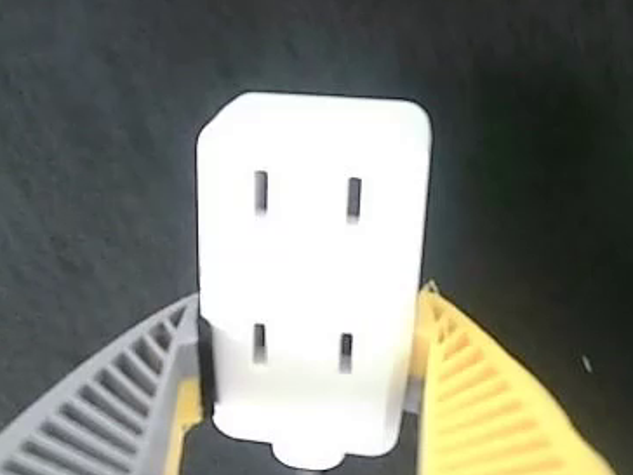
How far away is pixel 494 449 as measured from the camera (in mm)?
96

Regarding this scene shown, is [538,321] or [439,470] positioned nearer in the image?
[439,470]

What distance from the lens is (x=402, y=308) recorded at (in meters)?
0.11

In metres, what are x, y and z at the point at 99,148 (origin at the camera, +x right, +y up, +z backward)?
(-0.047, 0.019, -0.167)

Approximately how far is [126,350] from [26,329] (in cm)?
7.4

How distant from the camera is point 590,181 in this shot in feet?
0.51

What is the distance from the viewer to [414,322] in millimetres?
117

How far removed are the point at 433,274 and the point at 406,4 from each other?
0.178 ft

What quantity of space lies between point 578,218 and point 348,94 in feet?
0.17

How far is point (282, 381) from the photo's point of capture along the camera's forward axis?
11.7 centimetres

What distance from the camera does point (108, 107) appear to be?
16.6 cm

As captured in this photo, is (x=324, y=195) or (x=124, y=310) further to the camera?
(x=124, y=310)

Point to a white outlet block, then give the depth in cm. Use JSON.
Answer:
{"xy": [312, 284], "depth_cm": 11.2}

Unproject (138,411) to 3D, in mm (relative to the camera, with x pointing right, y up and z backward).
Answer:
(-23, -23, -104)

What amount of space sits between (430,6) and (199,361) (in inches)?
3.31

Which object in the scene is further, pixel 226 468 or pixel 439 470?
pixel 226 468

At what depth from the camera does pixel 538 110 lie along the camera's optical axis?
156mm

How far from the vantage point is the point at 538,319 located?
0.16 m
